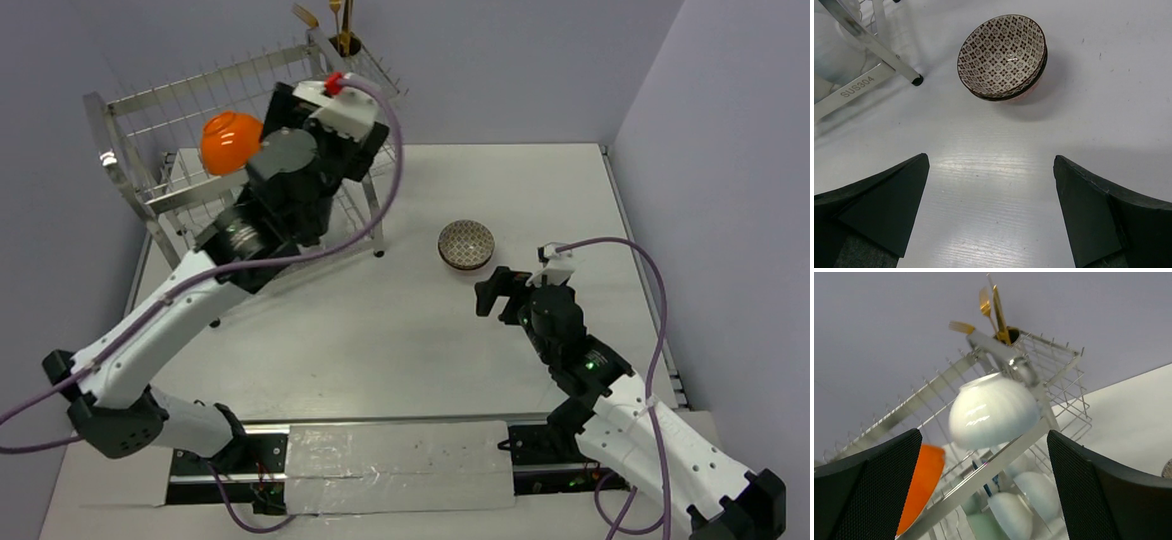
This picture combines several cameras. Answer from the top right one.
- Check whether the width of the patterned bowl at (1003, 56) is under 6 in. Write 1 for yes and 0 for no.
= 1
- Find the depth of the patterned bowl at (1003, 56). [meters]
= 0.327
